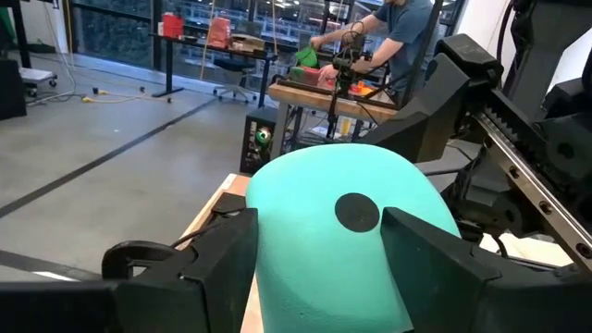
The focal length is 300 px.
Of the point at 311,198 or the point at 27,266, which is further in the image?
the point at 27,266

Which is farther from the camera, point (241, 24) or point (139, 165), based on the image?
point (241, 24)

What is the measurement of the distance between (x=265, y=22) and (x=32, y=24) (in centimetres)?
289.2

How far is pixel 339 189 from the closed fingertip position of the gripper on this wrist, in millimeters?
14

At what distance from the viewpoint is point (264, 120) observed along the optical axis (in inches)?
87.21

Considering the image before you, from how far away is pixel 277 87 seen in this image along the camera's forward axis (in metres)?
1.650

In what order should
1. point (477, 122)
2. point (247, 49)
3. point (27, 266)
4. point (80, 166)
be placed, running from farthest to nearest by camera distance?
1. point (247, 49)
2. point (80, 166)
3. point (27, 266)
4. point (477, 122)

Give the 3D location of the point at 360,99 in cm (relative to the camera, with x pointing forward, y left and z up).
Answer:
(165.3, -34.4, 38.6)

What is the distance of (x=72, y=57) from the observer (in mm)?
4416

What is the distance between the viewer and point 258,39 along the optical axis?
3.698 m

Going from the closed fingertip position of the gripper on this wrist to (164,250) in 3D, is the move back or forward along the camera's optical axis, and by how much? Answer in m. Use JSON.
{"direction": "forward", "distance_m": 0.225}

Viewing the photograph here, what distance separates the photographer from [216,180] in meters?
2.309

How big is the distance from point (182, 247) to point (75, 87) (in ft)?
14.086

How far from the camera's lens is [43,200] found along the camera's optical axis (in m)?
1.739

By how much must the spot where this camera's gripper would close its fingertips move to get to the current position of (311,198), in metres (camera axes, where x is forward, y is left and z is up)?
(0.003, 0.005, 0.008)

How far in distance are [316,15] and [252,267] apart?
4.404m

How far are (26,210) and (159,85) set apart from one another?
123.14 inches

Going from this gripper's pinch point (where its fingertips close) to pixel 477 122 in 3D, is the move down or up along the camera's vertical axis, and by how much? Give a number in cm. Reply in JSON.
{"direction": "up", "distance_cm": 4.4}

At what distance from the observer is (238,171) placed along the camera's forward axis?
248.5cm

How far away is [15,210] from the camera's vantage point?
1630 millimetres

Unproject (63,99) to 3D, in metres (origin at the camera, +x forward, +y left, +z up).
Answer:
(3.241, 2.569, 0.766)

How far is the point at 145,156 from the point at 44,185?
70.2 centimetres

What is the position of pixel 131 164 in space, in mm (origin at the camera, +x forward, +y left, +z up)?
(2295, 1281, 40)

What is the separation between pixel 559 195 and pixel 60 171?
101.64 inches

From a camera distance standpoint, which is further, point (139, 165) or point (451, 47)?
point (139, 165)

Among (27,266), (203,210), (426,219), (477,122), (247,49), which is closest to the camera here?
(426,219)

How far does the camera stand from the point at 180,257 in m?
0.068
